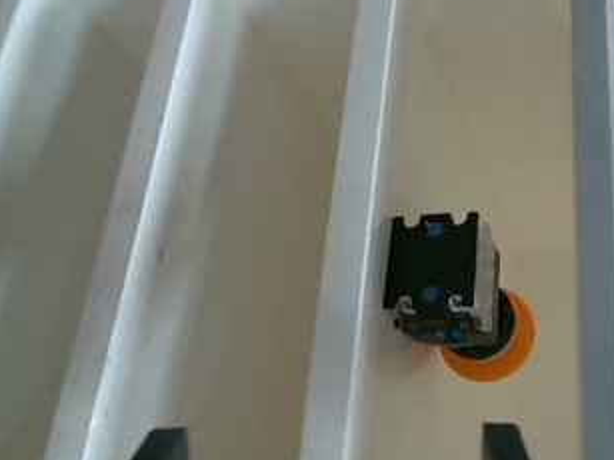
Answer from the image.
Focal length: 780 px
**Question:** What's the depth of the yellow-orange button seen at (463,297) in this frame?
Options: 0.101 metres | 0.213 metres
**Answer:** 0.213 metres

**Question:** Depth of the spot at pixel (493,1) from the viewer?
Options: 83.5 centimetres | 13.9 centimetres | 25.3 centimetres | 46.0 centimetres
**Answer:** 25.3 centimetres

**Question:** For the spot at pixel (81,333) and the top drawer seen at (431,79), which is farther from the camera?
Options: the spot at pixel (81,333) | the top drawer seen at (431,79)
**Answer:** the top drawer seen at (431,79)

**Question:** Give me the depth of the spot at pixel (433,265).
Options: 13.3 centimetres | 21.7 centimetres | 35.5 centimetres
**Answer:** 21.7 centimetres

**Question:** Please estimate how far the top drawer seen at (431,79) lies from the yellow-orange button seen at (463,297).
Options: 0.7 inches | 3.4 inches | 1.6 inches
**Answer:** 3.4 inches

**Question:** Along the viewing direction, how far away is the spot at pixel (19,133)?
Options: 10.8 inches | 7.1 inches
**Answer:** 10.8 inches

